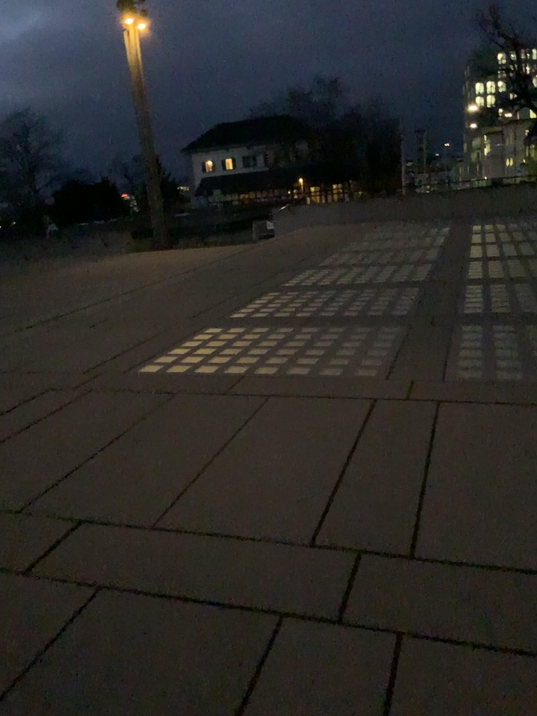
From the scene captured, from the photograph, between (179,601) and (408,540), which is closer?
(179,601)

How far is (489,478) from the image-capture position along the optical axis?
9.11 ft

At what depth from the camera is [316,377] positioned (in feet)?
14.8

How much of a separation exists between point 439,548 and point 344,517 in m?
0.44

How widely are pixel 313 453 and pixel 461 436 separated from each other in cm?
81

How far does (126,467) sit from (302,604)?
1.54 meters

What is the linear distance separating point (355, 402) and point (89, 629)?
228 cm

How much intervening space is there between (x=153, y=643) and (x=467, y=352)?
3.46m

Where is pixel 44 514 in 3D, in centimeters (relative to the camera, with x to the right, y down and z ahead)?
(-108, 80, 290)

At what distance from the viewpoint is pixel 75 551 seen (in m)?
2.56

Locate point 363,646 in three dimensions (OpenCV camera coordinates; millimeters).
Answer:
(302, 929, 1870)

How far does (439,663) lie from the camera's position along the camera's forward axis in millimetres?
1780

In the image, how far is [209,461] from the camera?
3.29 metres

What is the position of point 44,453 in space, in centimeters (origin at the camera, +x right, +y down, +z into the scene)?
(-135, 62, 362)

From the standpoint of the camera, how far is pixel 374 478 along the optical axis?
9.54ft

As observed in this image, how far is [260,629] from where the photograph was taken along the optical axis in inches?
78.7

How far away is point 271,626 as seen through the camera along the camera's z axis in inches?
79.0

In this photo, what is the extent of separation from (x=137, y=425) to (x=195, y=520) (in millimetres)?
1340

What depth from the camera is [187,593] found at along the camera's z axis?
222 cm
